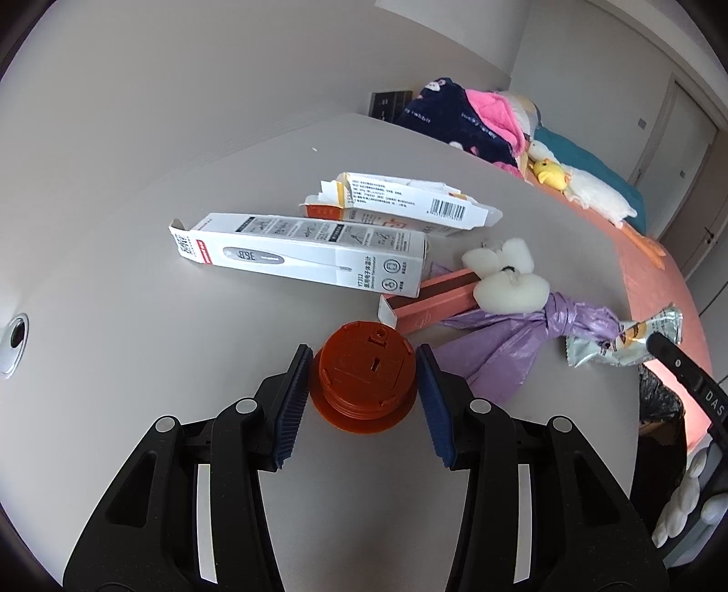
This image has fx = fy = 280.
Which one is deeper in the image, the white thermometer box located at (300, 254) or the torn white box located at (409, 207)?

The torn white box

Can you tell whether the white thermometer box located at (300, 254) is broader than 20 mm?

Yep

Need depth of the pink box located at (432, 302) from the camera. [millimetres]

149 mm

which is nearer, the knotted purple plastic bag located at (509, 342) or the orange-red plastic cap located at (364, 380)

The orange-red plastic cap

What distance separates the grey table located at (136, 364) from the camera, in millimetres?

116 mm

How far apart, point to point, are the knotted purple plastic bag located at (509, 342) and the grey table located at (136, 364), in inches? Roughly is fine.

9 in

